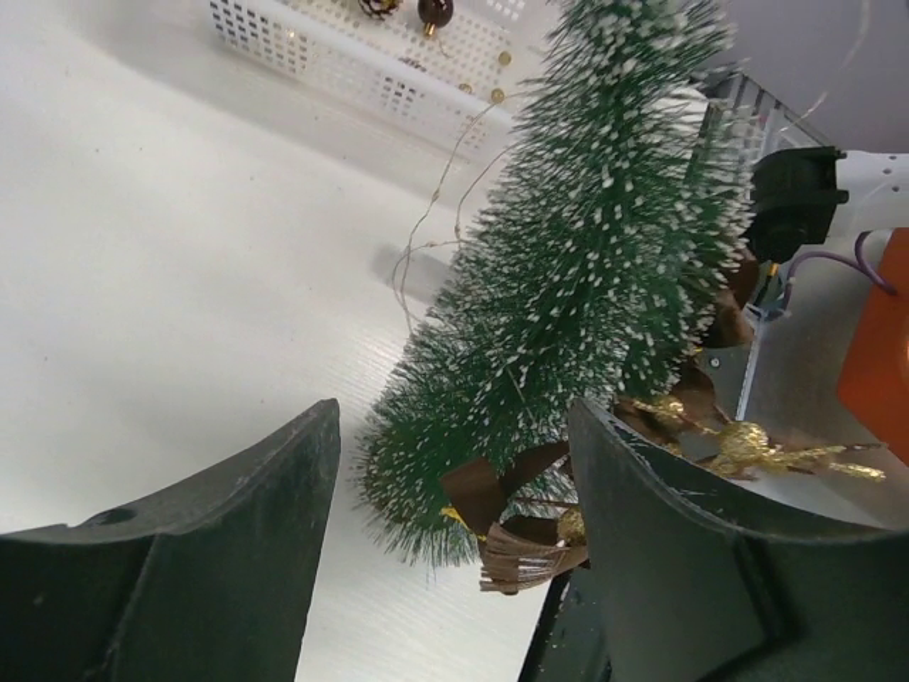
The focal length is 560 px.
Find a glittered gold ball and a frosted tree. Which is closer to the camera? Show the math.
Glittered gold ball: at (573, 532), depth ≈ 19.4 cm
Frosted tree: at (588, 277), depth ≈ 16.6 cm
Depths: 16.6 < 19.4
Answer: frosted tree
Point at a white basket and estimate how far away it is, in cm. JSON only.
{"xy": [345, 53], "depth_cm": 42.0}
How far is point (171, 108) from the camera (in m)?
0.46
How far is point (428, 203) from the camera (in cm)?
52.0
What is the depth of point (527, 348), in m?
0.19
